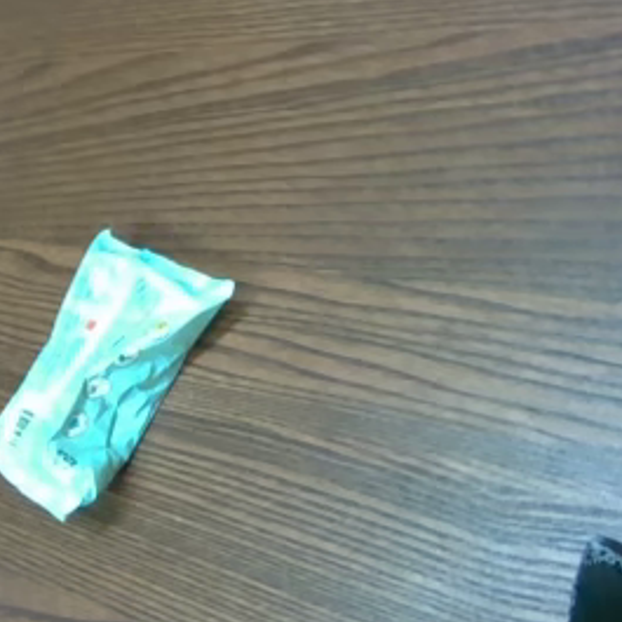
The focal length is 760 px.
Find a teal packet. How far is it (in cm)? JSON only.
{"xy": [142, 306], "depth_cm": 33.3}
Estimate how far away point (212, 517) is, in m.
0.318
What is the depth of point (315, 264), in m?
0.335
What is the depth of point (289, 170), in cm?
35.8
